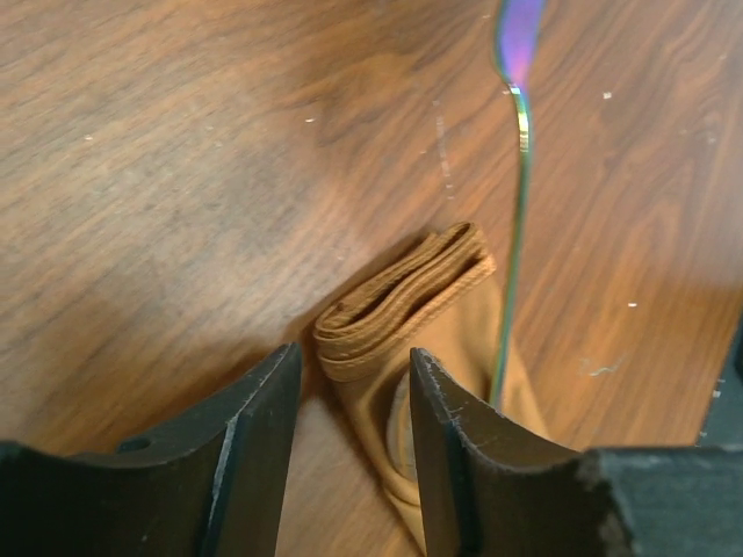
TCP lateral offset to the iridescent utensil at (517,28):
Right: 48 millimetres.
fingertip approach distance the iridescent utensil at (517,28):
57 millimetres.
